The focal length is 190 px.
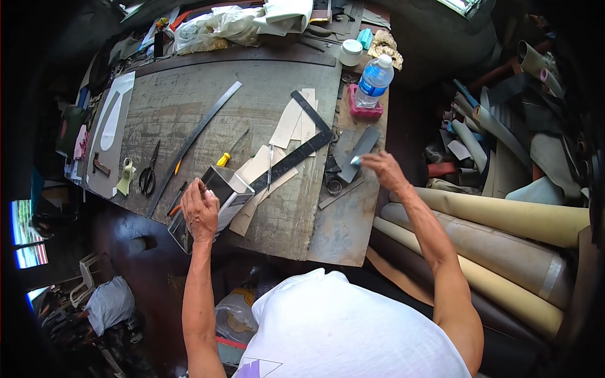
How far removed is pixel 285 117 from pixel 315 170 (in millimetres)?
195

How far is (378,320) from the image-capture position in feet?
0.797

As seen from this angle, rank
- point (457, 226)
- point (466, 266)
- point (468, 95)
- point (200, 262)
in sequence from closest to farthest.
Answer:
1. point (200, 262)
2. point (466, 266)
3. point (457, 226)
4. point (468, 95)

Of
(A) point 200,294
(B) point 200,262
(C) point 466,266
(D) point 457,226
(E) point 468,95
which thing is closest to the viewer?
(A) point 200,294

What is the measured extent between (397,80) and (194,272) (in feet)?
7.416

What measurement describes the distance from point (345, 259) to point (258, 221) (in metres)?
0.303

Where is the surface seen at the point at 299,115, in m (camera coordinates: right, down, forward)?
(-0.030, -0.257, 0.564)

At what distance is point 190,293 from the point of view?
30.7 cm

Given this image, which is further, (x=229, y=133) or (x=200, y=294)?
(x=229, y=133)

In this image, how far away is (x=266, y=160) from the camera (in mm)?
567

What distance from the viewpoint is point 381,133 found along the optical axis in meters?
0.584

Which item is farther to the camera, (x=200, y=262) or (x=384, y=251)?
(x=384, y=251)

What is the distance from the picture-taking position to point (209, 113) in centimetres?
55.8

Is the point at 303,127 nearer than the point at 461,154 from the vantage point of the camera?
Yes

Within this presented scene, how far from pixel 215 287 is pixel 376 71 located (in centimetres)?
179.1

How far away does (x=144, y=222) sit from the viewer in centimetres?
131.3

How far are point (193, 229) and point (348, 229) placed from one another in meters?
0.447

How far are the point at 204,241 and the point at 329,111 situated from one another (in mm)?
510

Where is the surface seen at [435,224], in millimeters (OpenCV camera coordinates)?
(296, 61, 380)

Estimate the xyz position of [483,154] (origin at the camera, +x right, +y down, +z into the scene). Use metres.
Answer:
(0.950, -0.239, 0.708)

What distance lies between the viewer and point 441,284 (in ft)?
0.869

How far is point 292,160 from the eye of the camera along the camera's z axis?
568mm

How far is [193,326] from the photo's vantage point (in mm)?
266
